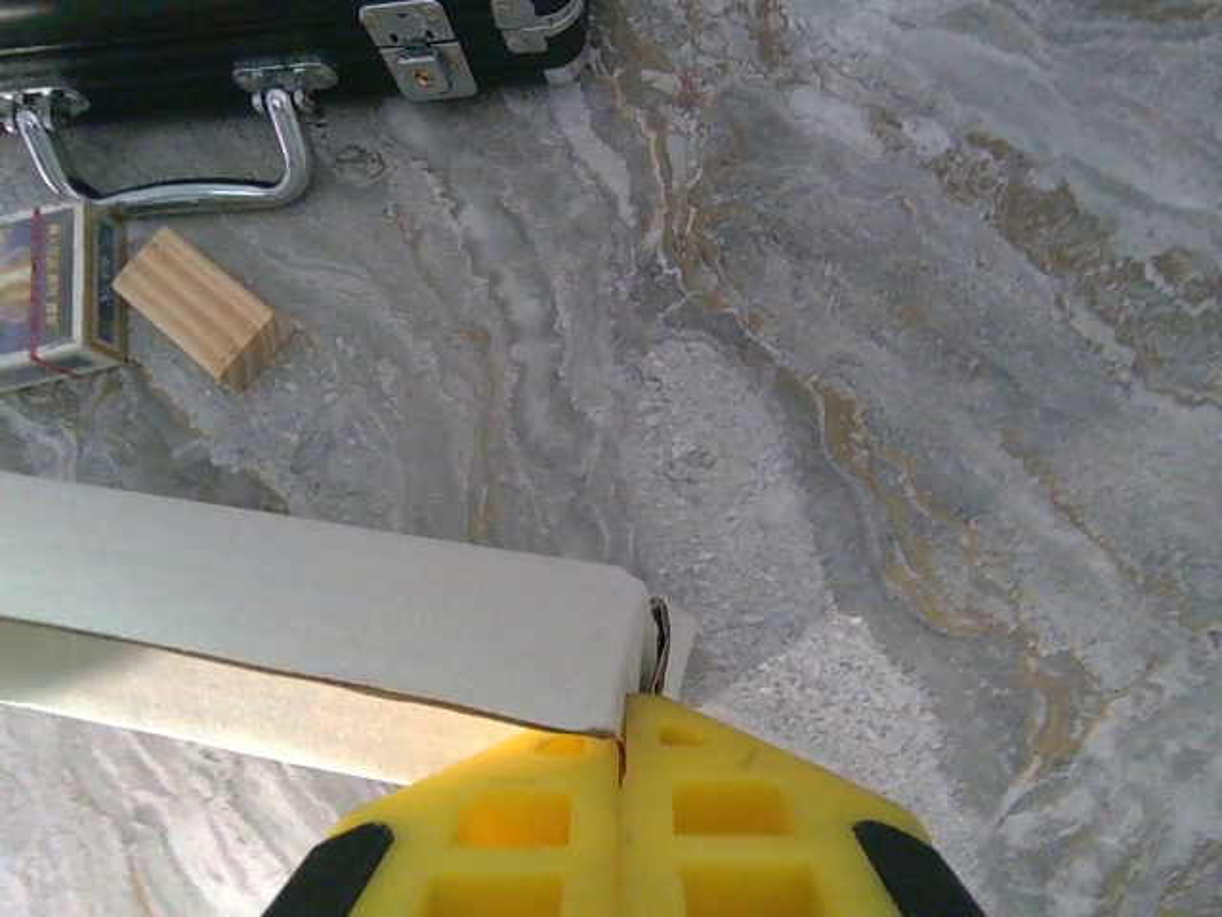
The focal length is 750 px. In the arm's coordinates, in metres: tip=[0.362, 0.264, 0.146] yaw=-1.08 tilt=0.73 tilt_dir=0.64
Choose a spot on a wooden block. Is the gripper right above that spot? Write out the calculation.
Wooden block: pixel (176, 287)
Spot straight below the gripper: (679, 700)
Error right in the image ≈ -0.167 m
Error up in the image ≈ 0.138 m
Image right, in the arm's axes = (cos(yaw), sin(yaw)) = (cos(-1.08), sin(-1.08)) = (0.471, -0.882)
Image up, in the arm's axes = (-sin(yaw), cos(yaw)) = (0.882, 0.471)
Move = error right × image right + error up × image up = -0.167 × (0.471, -0.882) + 0.138 × (0.882, 0.471) = (0.043, 0.212) m
Goal = tip + move = (0.362, 0.264) + (0.043, 0.212) = (0.405, 0.476) m
Distance to move = √(0.043² + 0.212²) = 0.216 m
Lined up (within 0.02 m)? 0.216 ≥ 0.02, so no
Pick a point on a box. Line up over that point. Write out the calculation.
Box: pixel (62, 253)
Spot straight below the gripper: (679, 700)
Error right in the image ≈ -0.210 m
Error up in the image ≈ 0.153 m
Image right, in the arm's axes = (cos(yaw), sin(yaw)) = (cos(-1.08), sin(-1.08)) = (0.471, -0.882)
Image up, in the arm's axes = (-sin(yaw), cos(yaw)) = (0.882, 0.471)
Move = error right × image right + error up × image up = -0.210 × (0.471, -0.882) + 0.153 × (0.882, 0.471) = (0.036, 0.257) m
Goal = tip + move = (0.362, 0.264) + (0.036, 0.257) = (0.398, 0.521) m
Distance to move = √(0.036² + 0.257²) = 0.260 m
Lined up before moving (within 0.02 m)? 0.260 ≥ 0.02, so no
